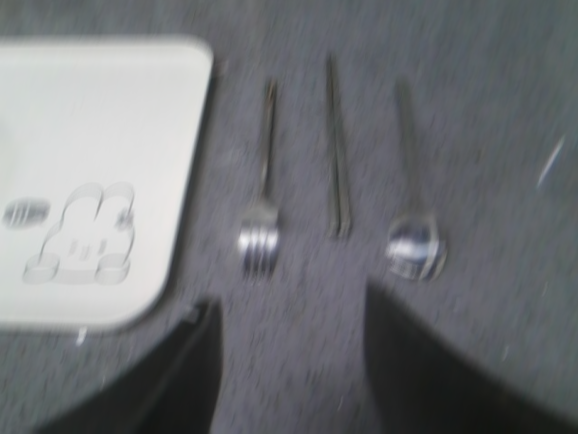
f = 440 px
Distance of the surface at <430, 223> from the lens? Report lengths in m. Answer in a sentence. From the viewpoint of this photo, the surface at <430, 223> is 0.293 m away.
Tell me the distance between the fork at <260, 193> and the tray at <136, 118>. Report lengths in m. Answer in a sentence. The estimated distance from the tray at <136, 118> to the fork at <260, 193> is 0.130 m.
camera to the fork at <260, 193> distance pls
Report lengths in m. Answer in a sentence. The range from the camera to the fork at <260, 193> is 0.315 m.
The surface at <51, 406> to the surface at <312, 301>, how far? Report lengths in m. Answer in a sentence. The distance from the surface at <51, 406> to the surface at <312, 301> is 0.153 m.
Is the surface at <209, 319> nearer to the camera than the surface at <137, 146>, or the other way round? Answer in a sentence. Comparing the surface at <137, 146> with the surface at <209, 319>, the nearer to the camera is the surface at <209, 319>.
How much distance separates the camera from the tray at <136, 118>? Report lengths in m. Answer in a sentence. The estimated depth of the tray at <136, 118> from the camera is 0.363 m.
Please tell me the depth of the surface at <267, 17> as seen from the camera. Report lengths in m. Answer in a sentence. The camera sees the surface at <267, 17> at a depth of 0.441 m.
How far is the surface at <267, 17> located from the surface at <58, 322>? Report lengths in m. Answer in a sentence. distance from the surface at <267, 17> to the surface at <58, 322> is roughly 0.331 m
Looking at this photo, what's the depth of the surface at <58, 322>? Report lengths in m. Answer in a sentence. The surface at <58, 322> lies at roughly 0.259 m from the camera.
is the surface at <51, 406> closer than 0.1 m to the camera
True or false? False.
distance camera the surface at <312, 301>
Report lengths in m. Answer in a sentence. The z-distance from the camera to the surface at <312, 301> is 0.268 m.
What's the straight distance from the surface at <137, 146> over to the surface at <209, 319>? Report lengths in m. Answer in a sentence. The 3D distance between the surface at <137, 146> and the surface at <209, 319> comes to 0.276 m.
